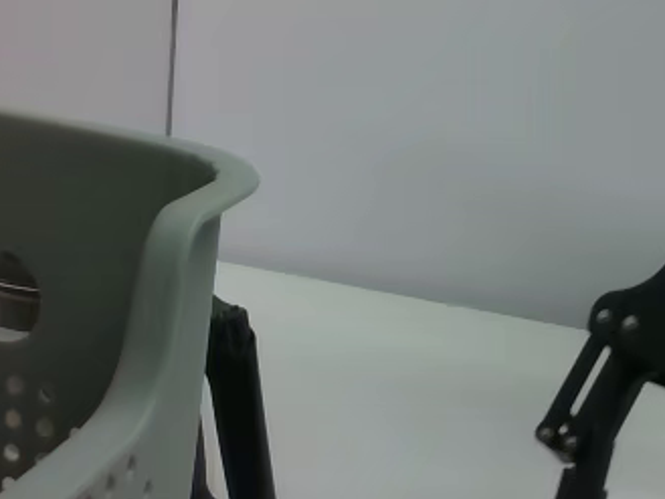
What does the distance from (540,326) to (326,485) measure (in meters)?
0.302

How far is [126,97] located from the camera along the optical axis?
876mm

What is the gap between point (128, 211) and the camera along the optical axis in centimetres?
32.5

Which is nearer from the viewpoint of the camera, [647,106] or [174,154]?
[174,154]

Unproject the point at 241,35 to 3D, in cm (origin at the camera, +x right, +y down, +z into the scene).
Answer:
(-6.2, -14.7, 86.1)

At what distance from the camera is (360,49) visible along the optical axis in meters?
0.843

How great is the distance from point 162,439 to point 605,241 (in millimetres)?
604

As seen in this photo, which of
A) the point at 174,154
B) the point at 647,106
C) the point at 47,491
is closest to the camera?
the point at 47,491

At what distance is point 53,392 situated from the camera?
0.349 meters

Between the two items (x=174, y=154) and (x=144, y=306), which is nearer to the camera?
(x=144, y=306)

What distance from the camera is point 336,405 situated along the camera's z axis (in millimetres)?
659

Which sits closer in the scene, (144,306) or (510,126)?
(144,306)

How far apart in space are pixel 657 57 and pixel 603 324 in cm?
46.0

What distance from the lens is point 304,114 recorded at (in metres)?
0.865

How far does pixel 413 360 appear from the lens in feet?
2.412

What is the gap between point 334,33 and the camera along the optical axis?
33.25 inches

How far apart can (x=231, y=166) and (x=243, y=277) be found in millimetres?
566

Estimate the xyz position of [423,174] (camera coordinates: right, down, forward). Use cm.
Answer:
(6.3, -5.2, 85.5)

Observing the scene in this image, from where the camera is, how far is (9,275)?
456 millimetres

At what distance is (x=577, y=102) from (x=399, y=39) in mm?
127

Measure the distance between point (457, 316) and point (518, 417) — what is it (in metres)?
0.166

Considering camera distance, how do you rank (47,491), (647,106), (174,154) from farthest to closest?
(647,106)
(174,154)
(47,491)

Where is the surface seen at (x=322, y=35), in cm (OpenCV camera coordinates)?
(-0.6, -14.6, 84.7)
